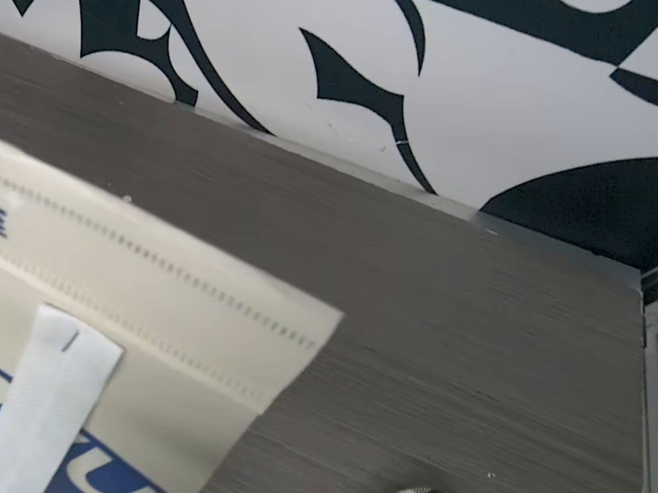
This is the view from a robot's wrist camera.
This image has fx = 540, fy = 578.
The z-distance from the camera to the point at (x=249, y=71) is 46.8 centimetres.
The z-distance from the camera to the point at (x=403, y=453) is 39.3 centimetres.
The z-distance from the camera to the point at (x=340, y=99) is 47.6 centimetres.
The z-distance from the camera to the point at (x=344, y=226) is 47.1 centimetres.
